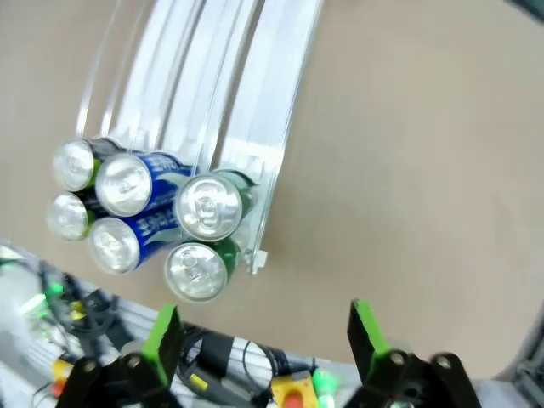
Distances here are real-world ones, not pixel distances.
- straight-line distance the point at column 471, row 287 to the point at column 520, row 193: 15 cm.
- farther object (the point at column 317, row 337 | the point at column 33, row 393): The point at column 33, row 393.
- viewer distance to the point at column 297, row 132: 35 cm.
